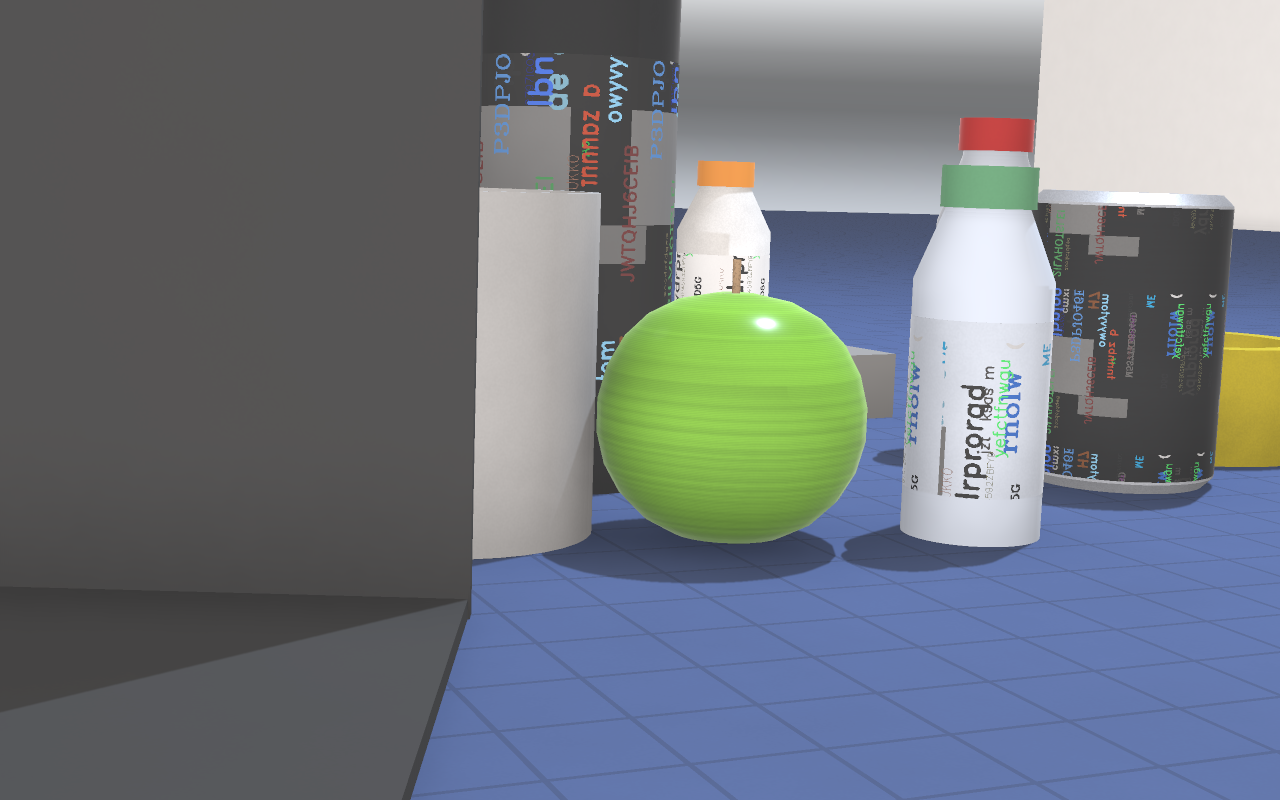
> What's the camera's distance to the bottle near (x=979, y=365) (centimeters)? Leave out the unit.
52.1
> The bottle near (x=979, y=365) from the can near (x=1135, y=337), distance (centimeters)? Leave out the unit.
12.3
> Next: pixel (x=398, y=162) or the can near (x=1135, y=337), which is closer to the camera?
pixel (x=398, y=162)
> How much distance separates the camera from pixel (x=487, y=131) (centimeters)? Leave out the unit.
58.7
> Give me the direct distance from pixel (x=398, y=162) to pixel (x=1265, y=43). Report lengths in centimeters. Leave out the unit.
515.7
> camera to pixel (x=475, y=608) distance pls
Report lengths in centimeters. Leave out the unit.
43.5
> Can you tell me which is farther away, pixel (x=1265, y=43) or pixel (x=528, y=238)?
pixel (x=1265, y=43)
